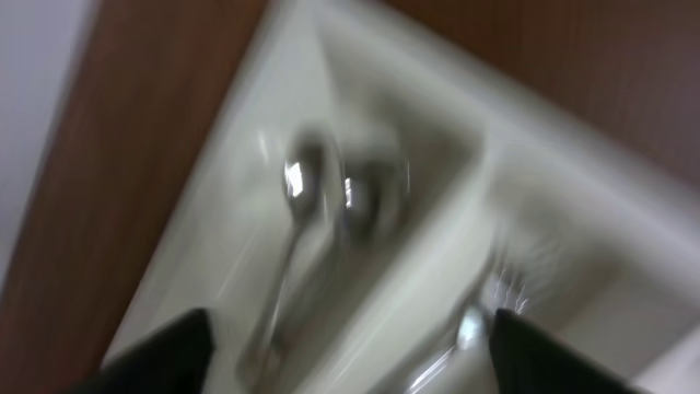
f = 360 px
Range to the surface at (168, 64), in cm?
The camera sees the surface at (168, 64) at a depth of 24.9 cm.
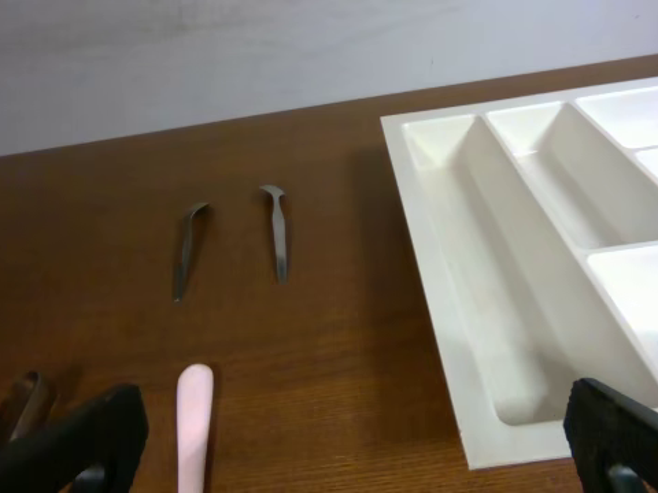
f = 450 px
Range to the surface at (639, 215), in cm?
The camera sees the surface at (639, 215) at a depth of 29.8 cm.
